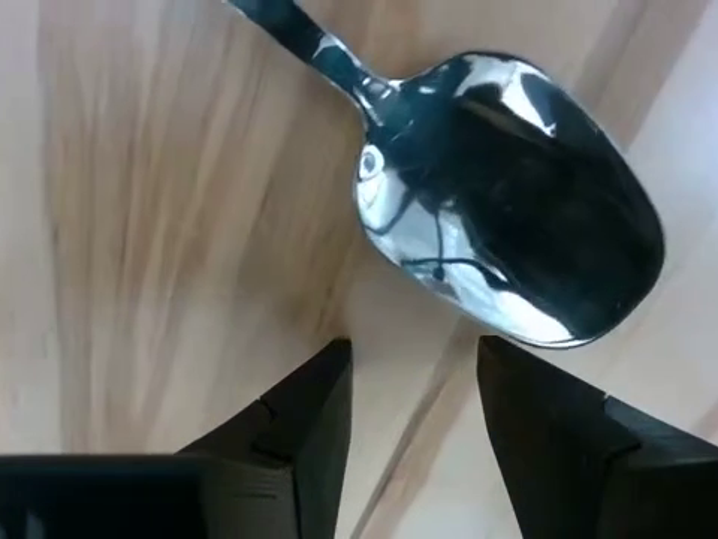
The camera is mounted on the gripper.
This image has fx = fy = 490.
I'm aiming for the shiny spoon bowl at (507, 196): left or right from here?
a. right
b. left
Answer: a.
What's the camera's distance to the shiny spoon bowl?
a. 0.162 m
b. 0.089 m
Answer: b.
